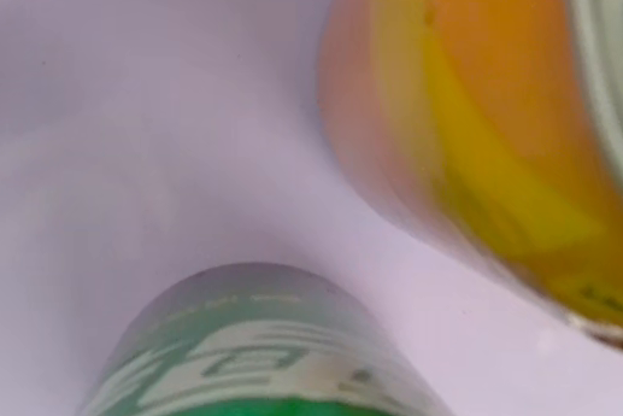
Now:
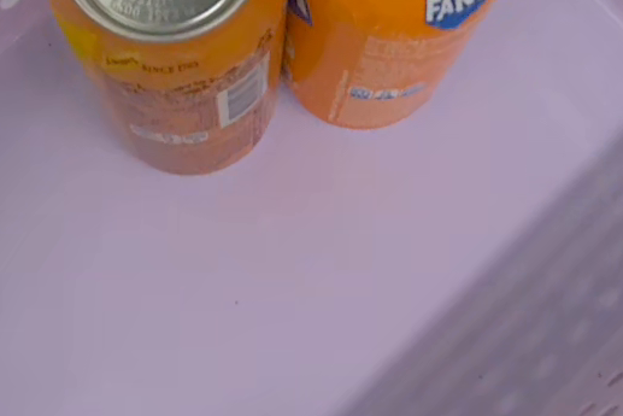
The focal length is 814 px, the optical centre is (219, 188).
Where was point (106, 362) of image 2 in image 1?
out of view
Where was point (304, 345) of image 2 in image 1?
out of view
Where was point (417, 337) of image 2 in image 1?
out of view
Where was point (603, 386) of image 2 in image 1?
out of view
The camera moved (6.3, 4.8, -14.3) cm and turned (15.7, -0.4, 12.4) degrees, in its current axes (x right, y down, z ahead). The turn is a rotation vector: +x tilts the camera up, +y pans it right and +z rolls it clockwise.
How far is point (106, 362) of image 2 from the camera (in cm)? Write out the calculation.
Match in image 1: out of view, so can't triangulate
Depth ≈ 29.0 cm
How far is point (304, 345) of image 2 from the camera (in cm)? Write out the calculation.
Match in image 1: out of view, so can't triangulate
Depth ≈ 29.1 cm
